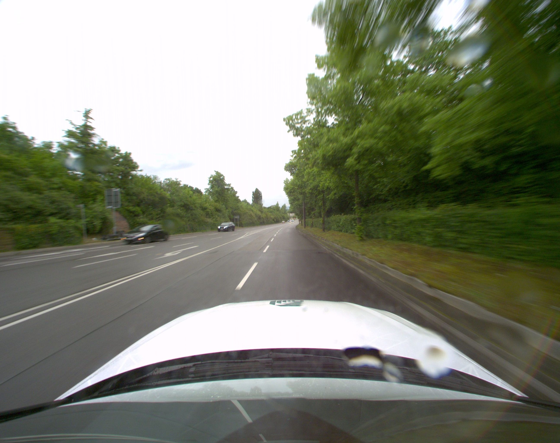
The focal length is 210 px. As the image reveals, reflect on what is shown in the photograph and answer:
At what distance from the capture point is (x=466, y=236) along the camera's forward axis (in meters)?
4.97

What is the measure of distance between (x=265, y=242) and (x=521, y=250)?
1413cm

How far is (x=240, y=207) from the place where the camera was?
189 feet

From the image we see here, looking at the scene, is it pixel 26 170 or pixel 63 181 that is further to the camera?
pixel 63 181

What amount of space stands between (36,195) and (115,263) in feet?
37.1

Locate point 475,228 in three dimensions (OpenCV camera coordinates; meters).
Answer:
(4.35, 0.18, 4.75)

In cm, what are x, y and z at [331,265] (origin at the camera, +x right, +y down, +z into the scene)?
(168, 156, 736)

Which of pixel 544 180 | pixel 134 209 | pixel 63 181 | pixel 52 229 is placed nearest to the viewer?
pixel 544 180

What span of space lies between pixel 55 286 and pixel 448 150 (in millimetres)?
9896

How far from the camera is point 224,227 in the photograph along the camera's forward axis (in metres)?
35.3

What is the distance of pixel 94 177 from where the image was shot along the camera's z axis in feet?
62.5

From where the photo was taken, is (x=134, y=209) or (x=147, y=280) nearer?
(x=147, y=280)

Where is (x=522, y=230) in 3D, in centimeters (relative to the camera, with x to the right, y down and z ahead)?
(426, 18, 375)

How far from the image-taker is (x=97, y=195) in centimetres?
1905

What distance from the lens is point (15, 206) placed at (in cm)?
1169

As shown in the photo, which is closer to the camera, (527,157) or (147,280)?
(147,280)

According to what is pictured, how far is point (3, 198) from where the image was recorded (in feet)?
38.9

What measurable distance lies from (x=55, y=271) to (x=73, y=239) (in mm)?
9661

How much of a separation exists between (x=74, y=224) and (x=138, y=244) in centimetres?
408

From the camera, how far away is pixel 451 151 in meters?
4.19

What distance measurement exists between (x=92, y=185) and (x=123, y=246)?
322 inches

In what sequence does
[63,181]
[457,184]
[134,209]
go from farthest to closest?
1. [134,209]
2. [63,181]
3. [457,184]

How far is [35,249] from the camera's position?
40.3 ft
